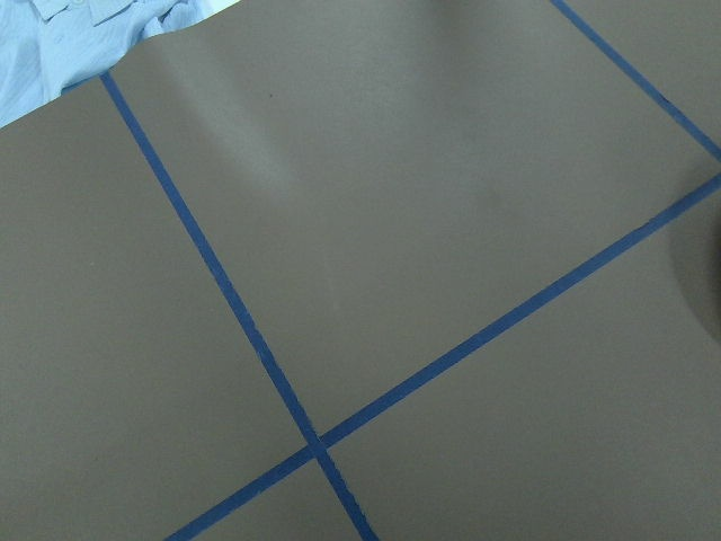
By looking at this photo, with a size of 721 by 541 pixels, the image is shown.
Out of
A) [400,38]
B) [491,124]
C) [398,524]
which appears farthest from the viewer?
[400,38]

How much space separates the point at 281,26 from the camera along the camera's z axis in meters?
0.502

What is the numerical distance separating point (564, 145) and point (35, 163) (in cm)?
46.6

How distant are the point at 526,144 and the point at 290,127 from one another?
206 millimetres

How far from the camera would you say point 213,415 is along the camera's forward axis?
0.390m

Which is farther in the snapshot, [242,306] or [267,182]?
[267,182]

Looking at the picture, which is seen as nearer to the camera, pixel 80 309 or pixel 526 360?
pixel 526 360

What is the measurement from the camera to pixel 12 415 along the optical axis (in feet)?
1.306

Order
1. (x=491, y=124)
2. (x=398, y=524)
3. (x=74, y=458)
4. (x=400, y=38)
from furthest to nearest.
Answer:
1. (x=400, y=38)
2. (x=491, y=124)
3. (x=74, y=458)
4. (x=398, y=524)

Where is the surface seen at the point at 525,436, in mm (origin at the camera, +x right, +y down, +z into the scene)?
(118, 117, 373)

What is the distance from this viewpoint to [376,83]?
1.557 ft

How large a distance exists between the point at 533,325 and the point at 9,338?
0.413 meters

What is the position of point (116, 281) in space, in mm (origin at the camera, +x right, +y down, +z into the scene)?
(-200, 7, 428)

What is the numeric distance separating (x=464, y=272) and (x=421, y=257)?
3.6 centimetres

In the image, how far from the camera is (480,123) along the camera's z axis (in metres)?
0.455

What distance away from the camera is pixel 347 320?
407 millimetres

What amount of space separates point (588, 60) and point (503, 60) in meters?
0.076

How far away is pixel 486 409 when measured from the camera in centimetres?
38.0

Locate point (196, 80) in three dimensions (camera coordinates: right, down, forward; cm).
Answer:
(-15.3, -17.9, 48.7)

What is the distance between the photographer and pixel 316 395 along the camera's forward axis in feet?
1.281

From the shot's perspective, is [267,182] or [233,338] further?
[267,182]

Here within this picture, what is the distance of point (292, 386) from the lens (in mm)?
394

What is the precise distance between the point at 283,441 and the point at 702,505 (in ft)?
0.957
